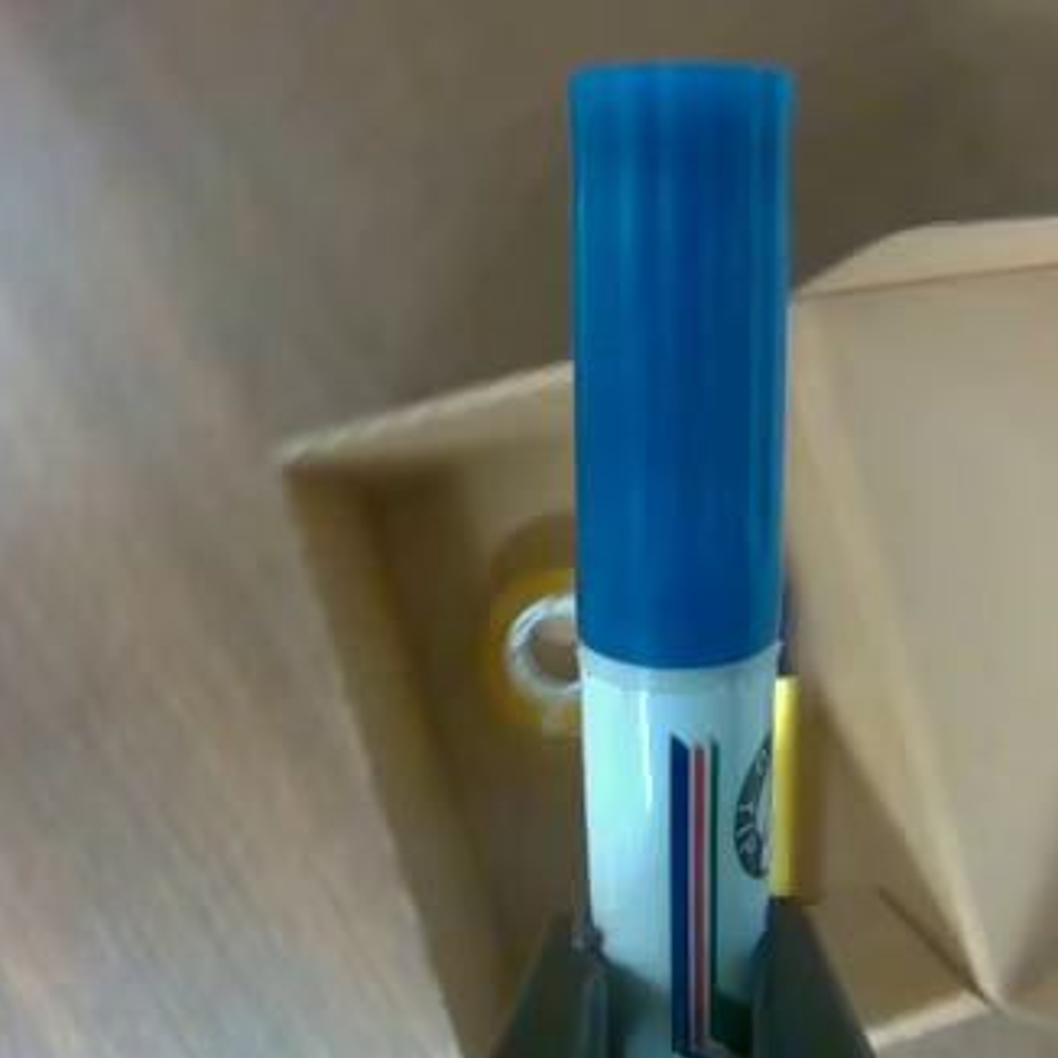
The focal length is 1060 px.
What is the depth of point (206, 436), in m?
0.352
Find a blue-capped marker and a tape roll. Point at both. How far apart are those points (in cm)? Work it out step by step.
Blue-capped marker: at (679, 124), depth ~ 6.8 cm
Tape roll: at (527, 644), depth ~ 35.5 cm
Gap across the image ~ 7.4 cm
Depth gap = 35.5 - 6.8 = 28.7 cm
Distance = sqrt(gap across the image**2 + depth gap**2) = sqrt(7.4**2 + 28.7**2) = 29.6 cm
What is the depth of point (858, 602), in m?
0.274
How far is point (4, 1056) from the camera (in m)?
0.348
